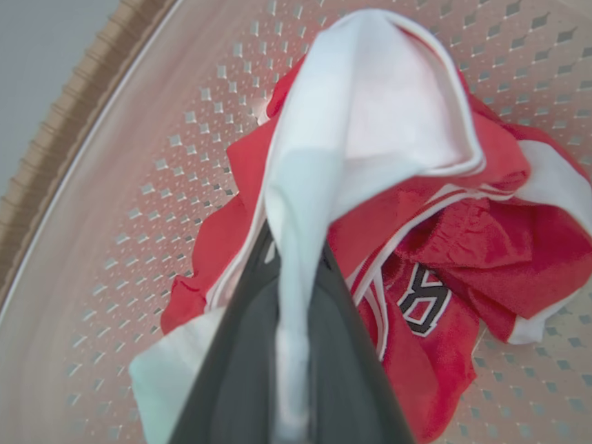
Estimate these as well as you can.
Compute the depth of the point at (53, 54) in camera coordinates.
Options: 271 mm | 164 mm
271 mm
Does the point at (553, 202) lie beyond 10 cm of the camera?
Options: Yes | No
Yes
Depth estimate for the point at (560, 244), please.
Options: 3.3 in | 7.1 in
7.1 in
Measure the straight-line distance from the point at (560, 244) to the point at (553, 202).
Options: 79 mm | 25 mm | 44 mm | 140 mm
25 mm
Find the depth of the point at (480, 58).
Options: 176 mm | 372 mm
176 mm
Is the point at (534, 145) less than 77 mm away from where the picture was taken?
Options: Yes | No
No
